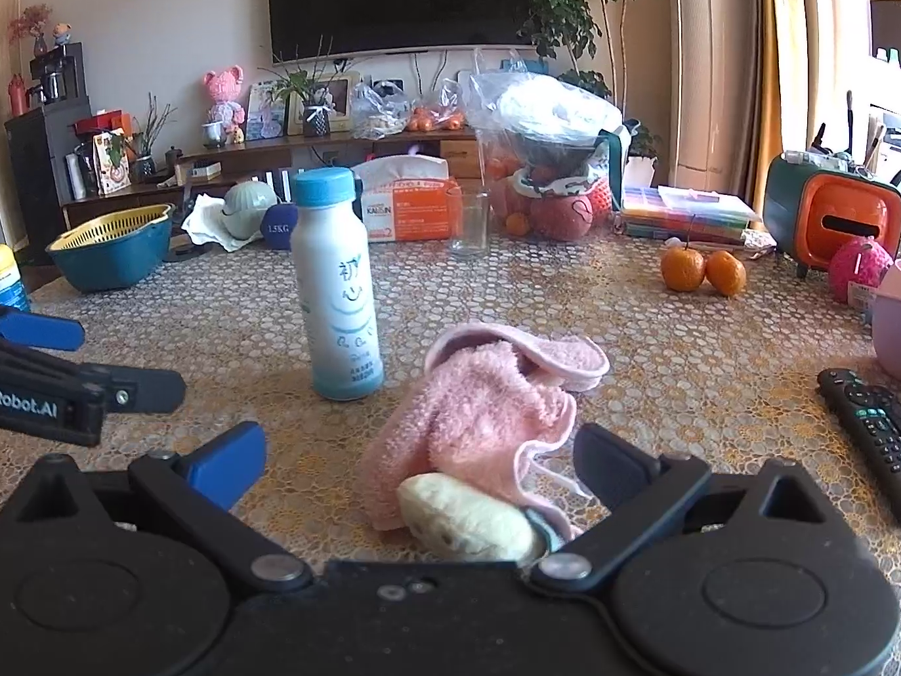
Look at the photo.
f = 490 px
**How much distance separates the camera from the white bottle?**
The camera depth at the white bottle is 29.3 cm.

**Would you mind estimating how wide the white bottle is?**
The white bottle is approximately 4.7 cm in width.

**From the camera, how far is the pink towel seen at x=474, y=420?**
The camera sees the pink towel seen at x=474, y=420 at a depth of 22.9 cm.

